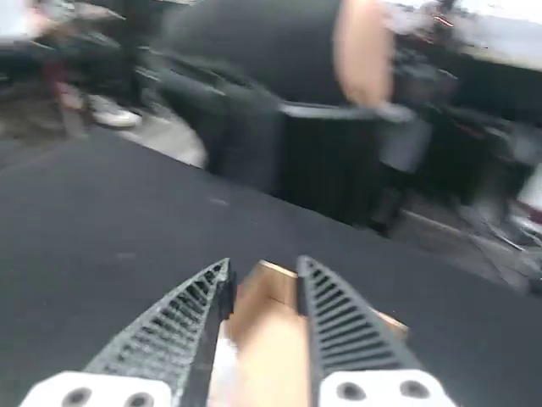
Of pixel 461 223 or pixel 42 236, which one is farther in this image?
pixel 461 223

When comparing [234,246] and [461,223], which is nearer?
[234,246]

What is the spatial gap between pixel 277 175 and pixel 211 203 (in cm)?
11.1

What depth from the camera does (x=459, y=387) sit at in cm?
36.5

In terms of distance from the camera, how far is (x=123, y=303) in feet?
1.39

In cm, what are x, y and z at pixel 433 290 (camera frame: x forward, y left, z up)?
(44.2, -19.2, -10.1)

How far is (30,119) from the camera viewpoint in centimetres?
191.8

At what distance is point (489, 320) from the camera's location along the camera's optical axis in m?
0.41

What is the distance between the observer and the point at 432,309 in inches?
16.76

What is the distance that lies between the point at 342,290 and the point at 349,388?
3.3 centimetres

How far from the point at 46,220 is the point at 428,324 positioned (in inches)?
19.18

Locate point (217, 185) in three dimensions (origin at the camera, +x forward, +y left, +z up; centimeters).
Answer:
(56.8, 7.0, 2.4)

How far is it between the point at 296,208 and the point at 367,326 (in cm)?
43.9

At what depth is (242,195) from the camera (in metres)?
0.55

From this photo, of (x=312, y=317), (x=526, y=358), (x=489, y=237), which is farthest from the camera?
(x=489, y=237)

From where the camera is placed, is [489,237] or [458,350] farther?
[489,237]

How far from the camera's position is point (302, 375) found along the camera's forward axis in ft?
1.18

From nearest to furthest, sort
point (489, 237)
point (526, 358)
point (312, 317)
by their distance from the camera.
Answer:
point (312, 317)
point (526, 358)
point (489, 237)

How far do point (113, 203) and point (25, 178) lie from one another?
0.16 metres

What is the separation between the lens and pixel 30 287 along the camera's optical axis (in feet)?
1.45

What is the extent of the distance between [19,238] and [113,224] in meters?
0.12

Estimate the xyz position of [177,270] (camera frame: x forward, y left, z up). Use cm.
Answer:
(45.6, 10.3, -8.1)

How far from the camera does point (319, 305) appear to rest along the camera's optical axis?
10.3 centimetres
